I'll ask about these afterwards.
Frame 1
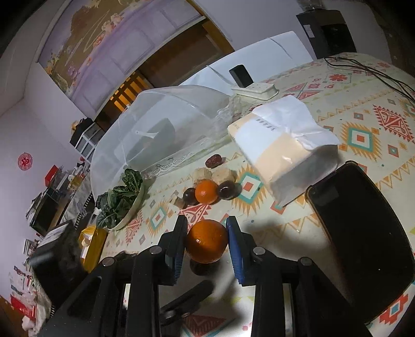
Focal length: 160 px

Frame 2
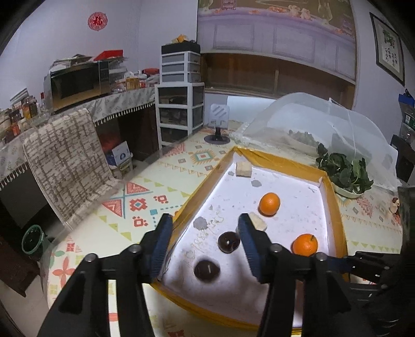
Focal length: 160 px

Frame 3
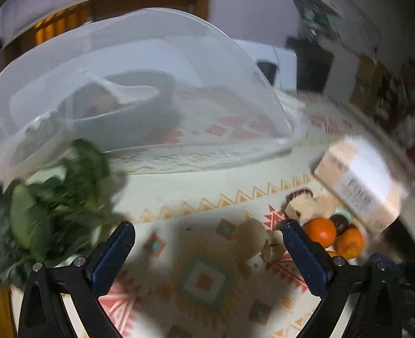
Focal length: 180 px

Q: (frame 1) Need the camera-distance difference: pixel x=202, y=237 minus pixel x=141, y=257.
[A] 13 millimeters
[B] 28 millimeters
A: B
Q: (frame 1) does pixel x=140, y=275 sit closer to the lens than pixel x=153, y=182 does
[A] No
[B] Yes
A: B
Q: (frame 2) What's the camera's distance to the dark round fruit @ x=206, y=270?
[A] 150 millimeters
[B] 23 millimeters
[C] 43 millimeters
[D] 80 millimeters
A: A
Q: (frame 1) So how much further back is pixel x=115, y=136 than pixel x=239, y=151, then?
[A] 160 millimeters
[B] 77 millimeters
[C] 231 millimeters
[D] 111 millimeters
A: C
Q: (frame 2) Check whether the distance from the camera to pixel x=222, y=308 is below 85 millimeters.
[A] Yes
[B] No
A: B
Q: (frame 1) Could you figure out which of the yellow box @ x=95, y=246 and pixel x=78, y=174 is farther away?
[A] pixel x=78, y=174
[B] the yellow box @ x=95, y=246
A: A
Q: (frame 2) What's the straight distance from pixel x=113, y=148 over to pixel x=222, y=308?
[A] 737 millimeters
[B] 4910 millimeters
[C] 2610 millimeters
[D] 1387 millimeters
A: D
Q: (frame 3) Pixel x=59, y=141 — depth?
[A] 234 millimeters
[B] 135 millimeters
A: B
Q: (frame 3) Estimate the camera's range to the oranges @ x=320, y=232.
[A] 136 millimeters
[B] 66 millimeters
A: A
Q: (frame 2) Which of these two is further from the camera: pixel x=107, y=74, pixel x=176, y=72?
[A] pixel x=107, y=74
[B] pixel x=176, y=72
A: B
